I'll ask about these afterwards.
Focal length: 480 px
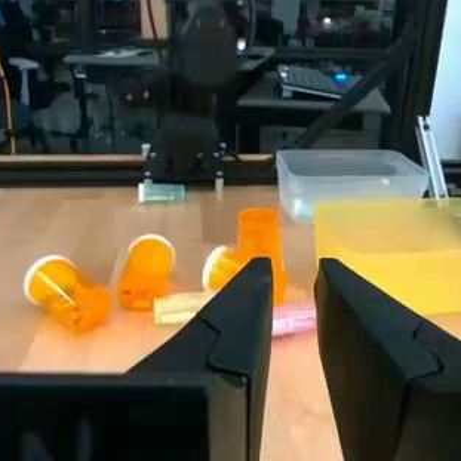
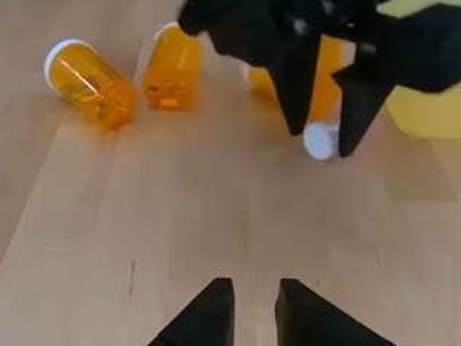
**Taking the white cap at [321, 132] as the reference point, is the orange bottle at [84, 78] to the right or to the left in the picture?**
left

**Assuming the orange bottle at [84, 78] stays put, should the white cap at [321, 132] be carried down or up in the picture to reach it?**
up

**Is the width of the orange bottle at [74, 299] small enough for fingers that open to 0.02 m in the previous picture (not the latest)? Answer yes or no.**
no

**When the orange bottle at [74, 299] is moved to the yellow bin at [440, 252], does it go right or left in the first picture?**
right

